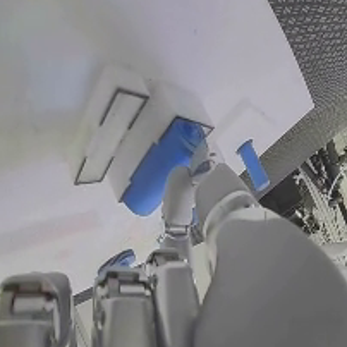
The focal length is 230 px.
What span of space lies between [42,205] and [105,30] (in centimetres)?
10.1

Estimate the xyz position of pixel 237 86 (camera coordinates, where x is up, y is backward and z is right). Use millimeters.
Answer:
(54, -169, 46)

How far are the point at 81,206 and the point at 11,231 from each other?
55 mm

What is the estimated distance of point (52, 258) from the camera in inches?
7.88

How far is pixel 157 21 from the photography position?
3.96 inches

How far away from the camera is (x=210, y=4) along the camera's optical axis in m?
0.11

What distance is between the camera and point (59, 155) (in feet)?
0.41

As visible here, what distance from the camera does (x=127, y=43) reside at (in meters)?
0.10

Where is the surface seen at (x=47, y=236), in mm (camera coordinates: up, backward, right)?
(-35, -172, -103)

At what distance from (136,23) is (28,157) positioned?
75 mm

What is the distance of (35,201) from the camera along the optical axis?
13.9cm

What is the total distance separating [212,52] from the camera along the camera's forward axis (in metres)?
0.13

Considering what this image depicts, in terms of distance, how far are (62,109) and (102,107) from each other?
0.02m

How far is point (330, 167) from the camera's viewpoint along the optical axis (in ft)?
2.15

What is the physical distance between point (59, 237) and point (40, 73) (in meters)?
0.13

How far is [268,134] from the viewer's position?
0.27 meters

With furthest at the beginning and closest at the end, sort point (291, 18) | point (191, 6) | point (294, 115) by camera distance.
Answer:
point (294, 115) > point (291, 18) > point (191, 6)

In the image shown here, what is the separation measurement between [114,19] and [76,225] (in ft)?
0.46

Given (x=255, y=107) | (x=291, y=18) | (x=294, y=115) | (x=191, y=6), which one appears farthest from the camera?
(x=294, y=115)

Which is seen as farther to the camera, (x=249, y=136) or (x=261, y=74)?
(x=249, y=136)

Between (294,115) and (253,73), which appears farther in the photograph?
(294,115)

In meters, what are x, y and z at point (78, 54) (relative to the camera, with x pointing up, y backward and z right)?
(0.041, -0.092, -0.040)

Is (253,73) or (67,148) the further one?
(253,73)
